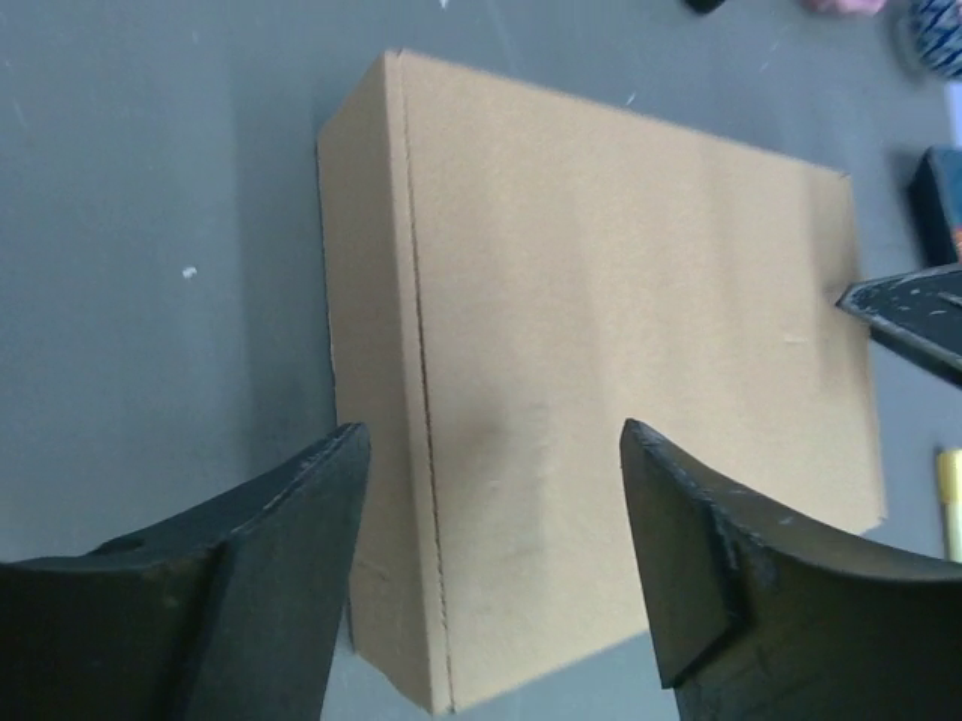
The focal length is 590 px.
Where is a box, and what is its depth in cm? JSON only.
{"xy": [556, 266], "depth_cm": 18.5}
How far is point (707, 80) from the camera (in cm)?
34.8
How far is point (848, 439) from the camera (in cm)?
27.9
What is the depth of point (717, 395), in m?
0.23
